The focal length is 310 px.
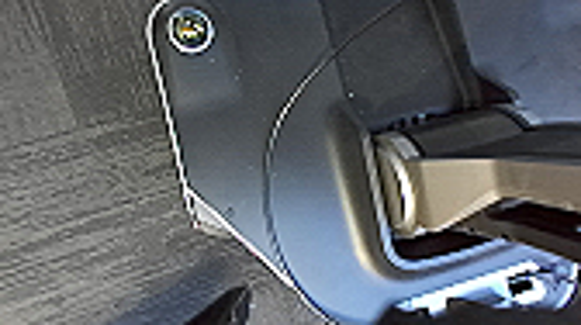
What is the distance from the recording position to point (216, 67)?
0.389m

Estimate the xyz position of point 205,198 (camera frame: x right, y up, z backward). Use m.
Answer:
(-0.100, -0.034, -0.385)

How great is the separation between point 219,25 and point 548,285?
56.4 centimetres

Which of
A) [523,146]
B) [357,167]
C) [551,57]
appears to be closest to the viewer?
[523,146]

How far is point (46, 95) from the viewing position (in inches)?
24.03

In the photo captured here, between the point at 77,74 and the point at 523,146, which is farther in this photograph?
the point at 77,74

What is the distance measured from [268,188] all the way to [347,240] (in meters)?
0.121

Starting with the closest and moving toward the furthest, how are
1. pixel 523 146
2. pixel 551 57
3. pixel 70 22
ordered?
pixel 523 146
pixel 551 57
pixel 70 22

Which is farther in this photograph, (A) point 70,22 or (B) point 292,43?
(A) point 70,22

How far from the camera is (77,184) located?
2.080 ft

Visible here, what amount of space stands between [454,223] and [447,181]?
4.3cm

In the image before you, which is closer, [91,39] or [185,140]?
[185,140]

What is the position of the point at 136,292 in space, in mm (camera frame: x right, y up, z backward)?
(-325, -263, -670)

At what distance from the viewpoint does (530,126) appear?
0.331 meters

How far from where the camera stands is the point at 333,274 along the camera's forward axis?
398mm

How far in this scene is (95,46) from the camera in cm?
61.6

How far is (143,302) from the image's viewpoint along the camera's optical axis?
0.674 metres

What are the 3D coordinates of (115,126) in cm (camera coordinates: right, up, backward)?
(-35.0, 9.2, -63.5)

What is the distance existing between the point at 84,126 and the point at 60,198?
0.516ft

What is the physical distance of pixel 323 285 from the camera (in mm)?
399

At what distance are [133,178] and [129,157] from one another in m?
0.044

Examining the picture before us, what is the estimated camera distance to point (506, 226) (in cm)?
25.8

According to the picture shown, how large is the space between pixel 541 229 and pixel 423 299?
0.666 feet
